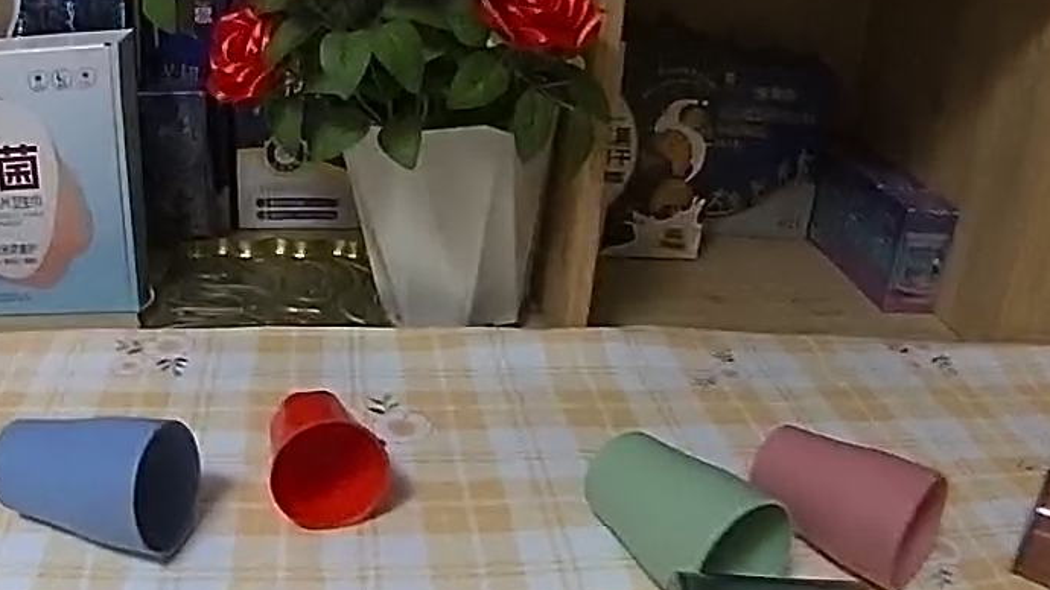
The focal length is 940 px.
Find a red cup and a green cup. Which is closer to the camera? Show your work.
Red cup: pixel (330, 473), depth ≈ 54.2 cm
Green cup: pixel (677, 514), depth ≈ 45.4 cm
Compare the depths: 45.4 < 54.2
Closer to the camera: green cup
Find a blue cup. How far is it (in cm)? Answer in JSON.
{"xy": [111, 481], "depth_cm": 44.7}
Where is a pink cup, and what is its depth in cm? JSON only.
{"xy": [872, 508], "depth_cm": 46.5}
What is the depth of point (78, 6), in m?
0.754
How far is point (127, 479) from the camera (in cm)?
44.4
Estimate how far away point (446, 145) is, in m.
0.653
